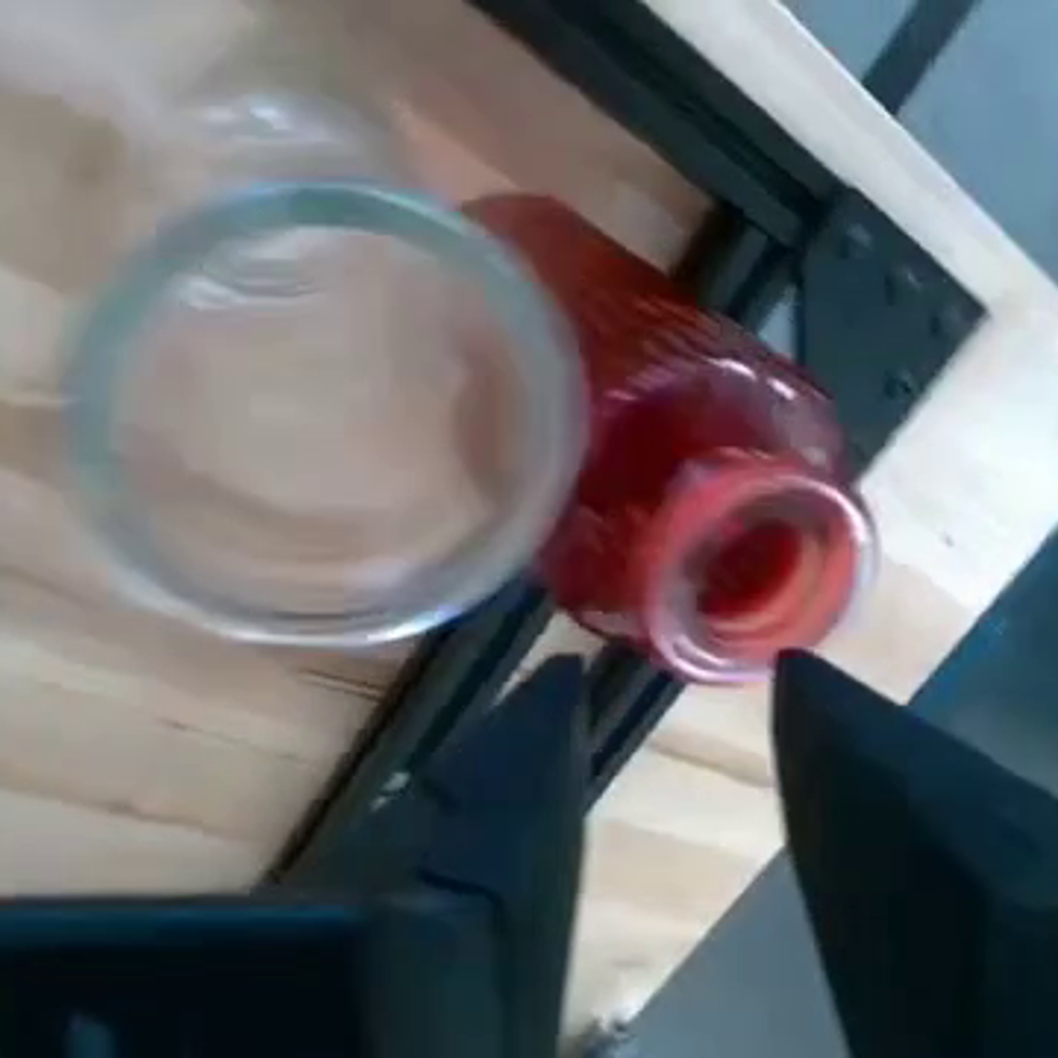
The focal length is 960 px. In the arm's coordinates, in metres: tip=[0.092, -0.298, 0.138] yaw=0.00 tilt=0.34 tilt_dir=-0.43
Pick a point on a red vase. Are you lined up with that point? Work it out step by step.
Red vase: at (733, 559)
Where the gripper would land: (622, 589)
Gap right in the picture ≈ 0.017 m
Gap up in the picture ≈ 0.000 m
Picture right, in the arm's axes = (cos(yaw), sin(yaw)) = (cos(0.00), sin(0.00)) = (1.000, 0.000)
Picture up, in the arm's axes = (-sin(yaw), cos(yaw)) = (0.000, 1.000)
Move = gap right × picture right + gap up × picture up = 0.017 × (1.000, 0.000) + 0.000 × (0.000, 1.000) = (0.017, 0.000) m
Target = tip + move = (0.092, -0.298) + (0.017, 0.000) = (0.109, -0.298) m
Length of the move = √(0.017² + 0.000²) = 0.017 m
Lined up (within 0.02 m)? 0.017 < 0.02, so yes
